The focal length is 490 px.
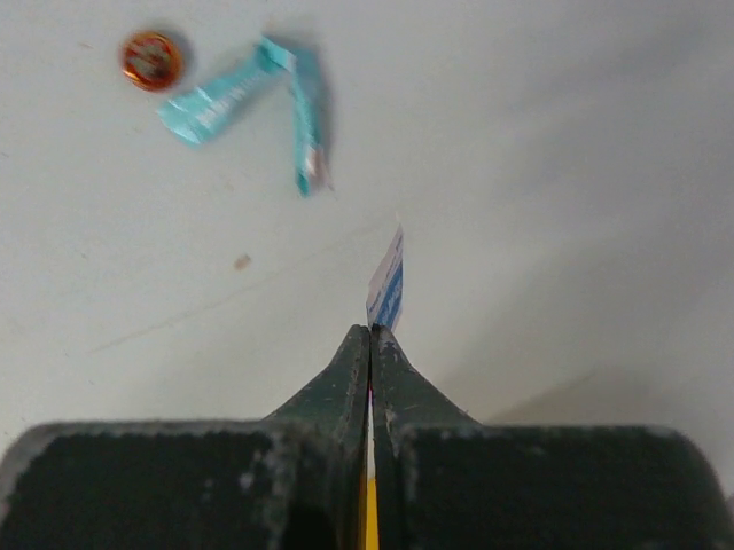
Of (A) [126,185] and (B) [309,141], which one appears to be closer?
(A) [126,185]

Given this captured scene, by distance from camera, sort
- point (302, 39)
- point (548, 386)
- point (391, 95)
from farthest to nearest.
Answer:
point (548, 386)
point (391, 95)
point (302, 39)

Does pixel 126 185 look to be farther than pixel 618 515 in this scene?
Yes

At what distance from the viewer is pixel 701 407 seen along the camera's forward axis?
1.497 feet

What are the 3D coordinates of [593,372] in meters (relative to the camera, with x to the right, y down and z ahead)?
(0.181, 0.079, 0.391)

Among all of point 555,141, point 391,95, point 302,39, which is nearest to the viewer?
point 302,39

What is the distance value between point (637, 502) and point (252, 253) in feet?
0.840

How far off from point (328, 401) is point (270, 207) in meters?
0.198

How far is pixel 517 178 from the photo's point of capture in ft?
1.054

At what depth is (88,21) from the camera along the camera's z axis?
0.221m

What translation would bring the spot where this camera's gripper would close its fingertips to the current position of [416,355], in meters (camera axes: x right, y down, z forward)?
(0.032, 0.036, 0.178)

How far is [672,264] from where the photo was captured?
15.51 inches

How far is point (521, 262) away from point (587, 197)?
0.068 m

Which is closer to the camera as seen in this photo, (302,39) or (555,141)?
(302,39)

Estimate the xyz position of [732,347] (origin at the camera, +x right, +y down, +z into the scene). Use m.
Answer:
(0.340, 0.068, 0.451)

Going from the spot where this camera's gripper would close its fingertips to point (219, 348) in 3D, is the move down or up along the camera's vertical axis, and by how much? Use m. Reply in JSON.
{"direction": "down", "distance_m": 0.024}

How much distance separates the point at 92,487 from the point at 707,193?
0.466 metres

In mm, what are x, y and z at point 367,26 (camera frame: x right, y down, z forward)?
(0, -133, 264)

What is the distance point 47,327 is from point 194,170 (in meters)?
0.107

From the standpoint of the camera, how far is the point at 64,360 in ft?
0.826

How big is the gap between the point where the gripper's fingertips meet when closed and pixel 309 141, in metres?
0.150

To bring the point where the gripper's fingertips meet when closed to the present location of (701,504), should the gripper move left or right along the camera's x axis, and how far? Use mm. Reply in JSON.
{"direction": "right", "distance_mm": 20}

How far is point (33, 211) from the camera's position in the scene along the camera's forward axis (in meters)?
0.231

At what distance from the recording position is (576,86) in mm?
320

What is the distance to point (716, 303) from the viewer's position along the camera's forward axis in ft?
1.397

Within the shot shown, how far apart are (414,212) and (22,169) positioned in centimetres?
20.2

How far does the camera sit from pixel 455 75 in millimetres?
289
